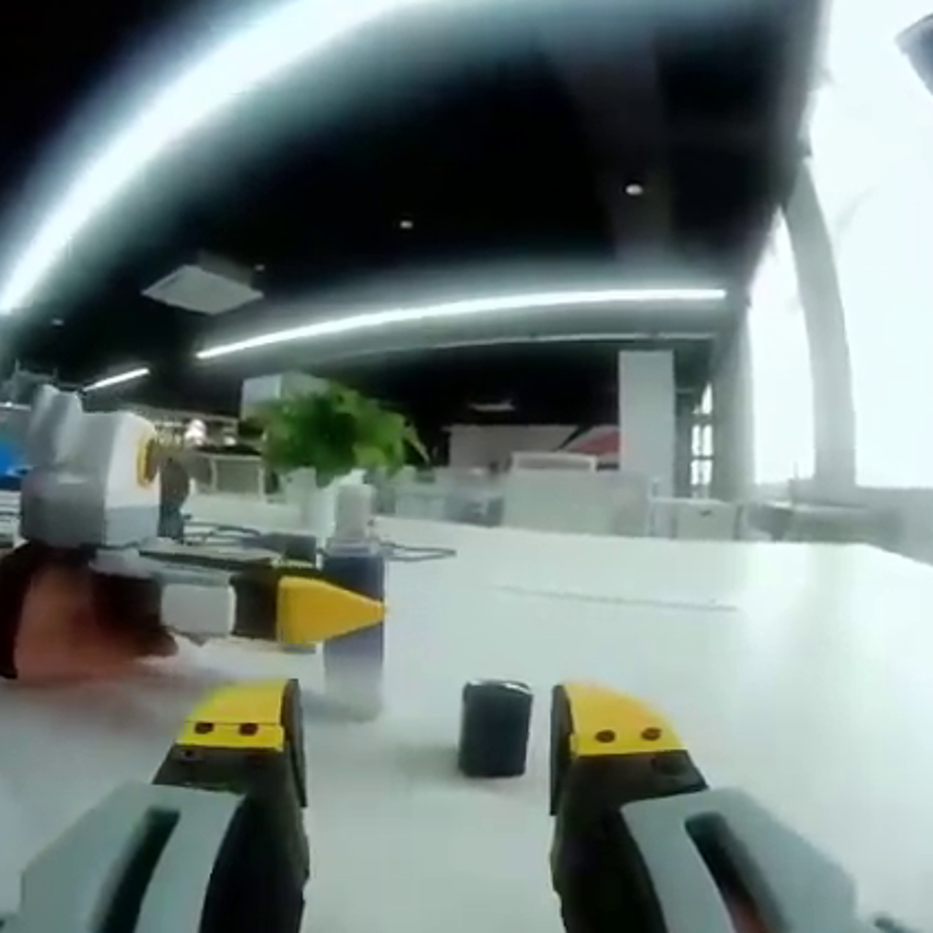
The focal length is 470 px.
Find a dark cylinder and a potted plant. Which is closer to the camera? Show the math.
Dark cylinder: pixel (494, 746), depth ≈ 16.8 cm
Potted plant: pixel (326, 436), depth ≈ 91.0 cm
Comparison: 16.8 < 91.0
Answer: dark cylinder
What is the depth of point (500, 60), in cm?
148.2
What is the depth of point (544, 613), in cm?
41.8
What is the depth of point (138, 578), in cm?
16.8
